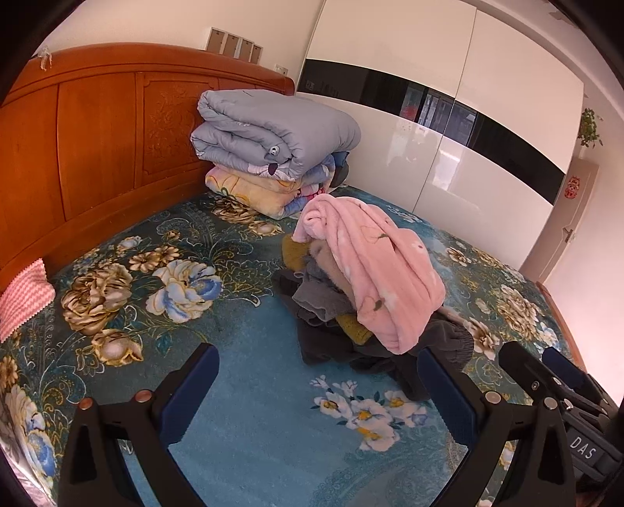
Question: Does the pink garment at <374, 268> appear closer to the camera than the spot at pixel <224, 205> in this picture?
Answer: Yes.

